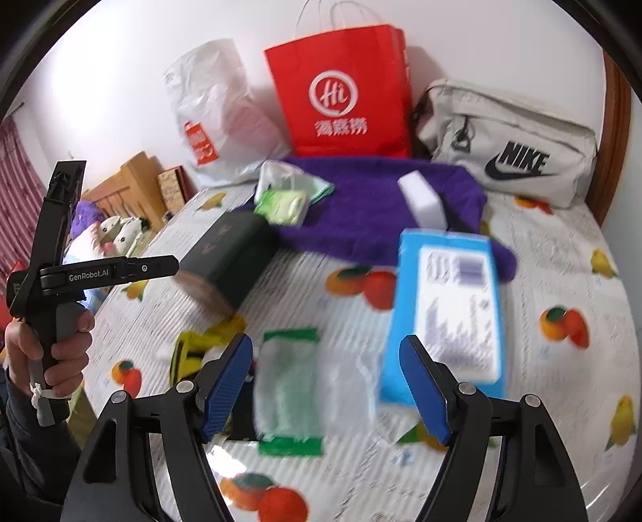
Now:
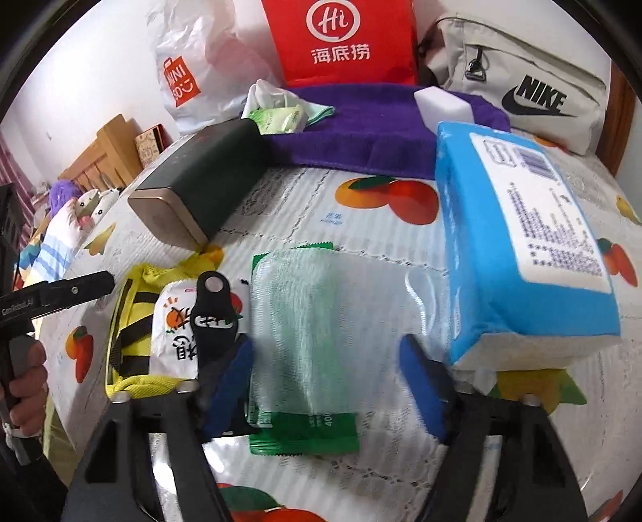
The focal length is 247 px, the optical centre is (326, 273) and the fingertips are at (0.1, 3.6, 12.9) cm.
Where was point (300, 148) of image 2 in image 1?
[301, 240]
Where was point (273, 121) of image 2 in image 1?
[281, 204]
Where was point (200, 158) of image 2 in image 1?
[227, 253]
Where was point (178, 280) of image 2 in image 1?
[217, 346]
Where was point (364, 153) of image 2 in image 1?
[347, 249]
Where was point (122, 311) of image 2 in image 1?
[179, 365]
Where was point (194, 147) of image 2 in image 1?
[220, 238]
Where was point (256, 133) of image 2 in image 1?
[266, 227]
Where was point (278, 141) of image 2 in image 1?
[284, 233]
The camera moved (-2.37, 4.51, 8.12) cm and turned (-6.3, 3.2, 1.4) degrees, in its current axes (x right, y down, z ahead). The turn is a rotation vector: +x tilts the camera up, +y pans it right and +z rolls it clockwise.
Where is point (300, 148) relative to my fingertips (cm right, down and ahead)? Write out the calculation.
In image 1: (301, 240)
Lens distortion: too large to triangulate
Depth by eye ≈ 21.0 cm
Right of the camera ≈ -2.4 cm
Down from the camera ≈ -11.6 cm
Offset = (right, down, depth) - fingertips = (-2.4, -11.6, 21.0) - (0.1, 3.6, 12.9) = (-2.5, -15.2, 8.1) cm
Between the fingers? no
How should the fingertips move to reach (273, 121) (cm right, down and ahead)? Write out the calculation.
In image 1: (281, 204)
Lens distortion: too large to triangulate
Depth by eye ≈ 23.9 cm
Right of the camera ≈ -6.1 cm
Down from the camera ≈ -17.3 cm
Offset = (right, down, depth) - fingertips = (-6.1, -17.3, 23.9) - (0.1, 3.6, 12.9) = (-6.2, -20.9, 11.0) cm
Between the fingers? no
